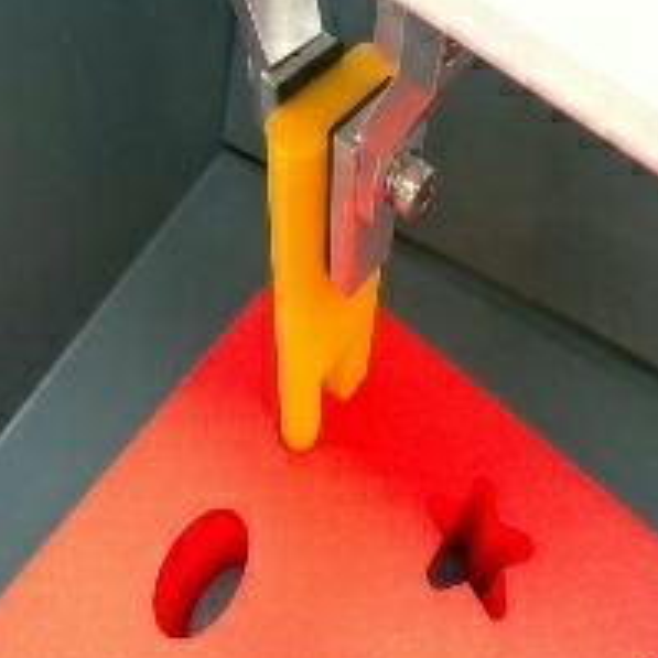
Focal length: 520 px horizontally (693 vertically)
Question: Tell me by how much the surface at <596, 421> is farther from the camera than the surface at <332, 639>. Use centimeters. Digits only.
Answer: 9.3

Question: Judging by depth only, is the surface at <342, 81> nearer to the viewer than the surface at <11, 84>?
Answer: Yes

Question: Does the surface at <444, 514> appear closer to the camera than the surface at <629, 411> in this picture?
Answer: Yes

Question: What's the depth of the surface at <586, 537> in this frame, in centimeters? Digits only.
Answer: 18.0

